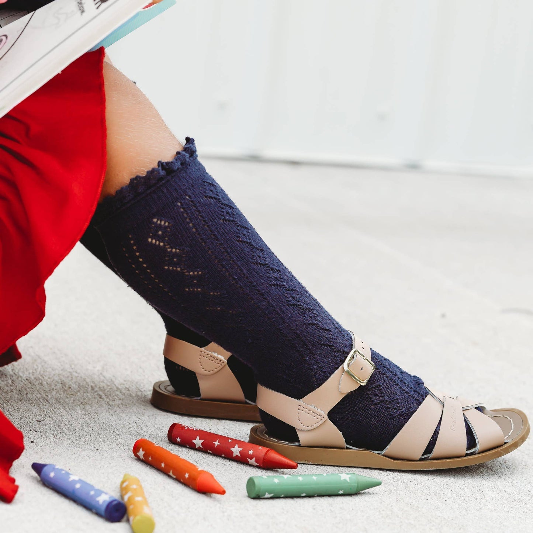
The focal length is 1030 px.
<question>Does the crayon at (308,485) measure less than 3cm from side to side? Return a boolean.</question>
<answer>True</answer>
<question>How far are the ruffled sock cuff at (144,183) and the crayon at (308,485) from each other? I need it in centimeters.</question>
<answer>Roughly 21.0cm in a straight line.</answer>
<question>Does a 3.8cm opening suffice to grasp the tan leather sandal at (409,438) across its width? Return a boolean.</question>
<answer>False</answer>
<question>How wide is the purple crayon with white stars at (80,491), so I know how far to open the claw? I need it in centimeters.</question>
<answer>About 1.3cm, judging by the image.</answer>
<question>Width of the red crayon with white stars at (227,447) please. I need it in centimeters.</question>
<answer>Roughly 1.3cm.</answer>
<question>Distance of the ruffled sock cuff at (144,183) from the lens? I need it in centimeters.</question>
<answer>Somewhere near 62.0cm.</answer>
